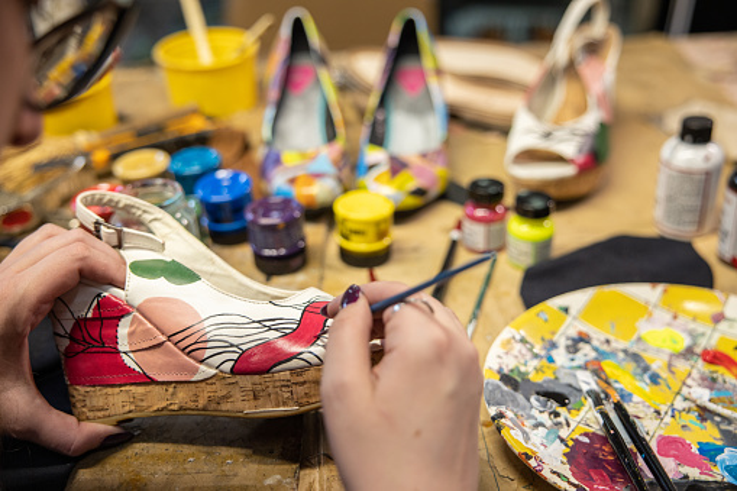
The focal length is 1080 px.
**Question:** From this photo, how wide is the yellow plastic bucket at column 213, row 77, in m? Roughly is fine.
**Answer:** 0.12 metres

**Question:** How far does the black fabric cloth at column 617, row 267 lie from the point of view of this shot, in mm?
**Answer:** 957 millimetres

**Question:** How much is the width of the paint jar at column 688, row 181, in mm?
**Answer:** 56 millimetres

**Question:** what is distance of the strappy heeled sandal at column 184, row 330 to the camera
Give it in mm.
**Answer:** 777 millimetres

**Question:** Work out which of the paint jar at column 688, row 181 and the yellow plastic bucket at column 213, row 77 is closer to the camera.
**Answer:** The paint jar

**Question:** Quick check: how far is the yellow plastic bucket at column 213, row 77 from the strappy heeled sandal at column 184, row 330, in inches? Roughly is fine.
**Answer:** 20 inches

